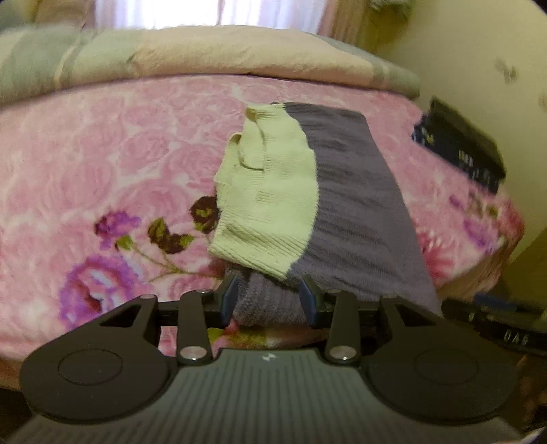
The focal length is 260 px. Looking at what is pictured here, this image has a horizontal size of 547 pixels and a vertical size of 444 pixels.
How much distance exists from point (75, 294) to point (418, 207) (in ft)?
1.71

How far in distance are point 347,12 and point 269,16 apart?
681 millimetres

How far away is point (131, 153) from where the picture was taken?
369mm

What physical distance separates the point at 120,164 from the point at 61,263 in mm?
190

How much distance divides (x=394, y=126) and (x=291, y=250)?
25.53 inches

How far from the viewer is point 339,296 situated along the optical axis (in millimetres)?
93

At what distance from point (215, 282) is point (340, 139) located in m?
0.33

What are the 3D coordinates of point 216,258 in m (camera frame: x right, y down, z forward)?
(-0.057, 0.046, 0.265)

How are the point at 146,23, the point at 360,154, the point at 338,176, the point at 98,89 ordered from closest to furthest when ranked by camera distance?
the point at 338,176 < the point at 360,154 < the point at 98,89 < the point at 146,23

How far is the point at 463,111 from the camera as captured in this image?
129.7 centimetres

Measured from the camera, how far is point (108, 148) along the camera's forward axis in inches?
14.48

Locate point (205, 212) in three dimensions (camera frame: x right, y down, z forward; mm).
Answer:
(-79, -3, 309)

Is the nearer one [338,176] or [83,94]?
[338,176]

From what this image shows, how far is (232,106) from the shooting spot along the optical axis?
1.811 ft

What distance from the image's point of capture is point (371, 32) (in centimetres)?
175.2

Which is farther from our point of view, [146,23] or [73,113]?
[146,23]

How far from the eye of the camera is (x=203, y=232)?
0.29 meters

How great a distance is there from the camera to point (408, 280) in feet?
0.84

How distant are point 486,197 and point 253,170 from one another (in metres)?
0.65

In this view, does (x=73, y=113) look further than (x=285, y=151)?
Yes

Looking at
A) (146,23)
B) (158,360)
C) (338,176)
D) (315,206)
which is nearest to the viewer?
(158,360)

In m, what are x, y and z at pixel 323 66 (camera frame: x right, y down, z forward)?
(0.193, -0.528, 0.778)

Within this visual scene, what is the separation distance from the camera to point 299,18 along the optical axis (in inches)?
62.44
